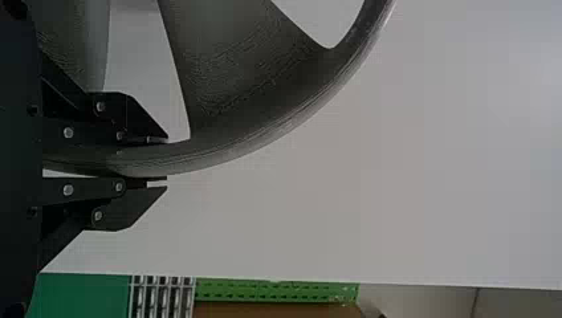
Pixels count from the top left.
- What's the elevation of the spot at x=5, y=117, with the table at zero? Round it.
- approximately 22 cm
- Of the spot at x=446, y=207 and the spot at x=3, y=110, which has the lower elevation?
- the spot at x=446, y=207
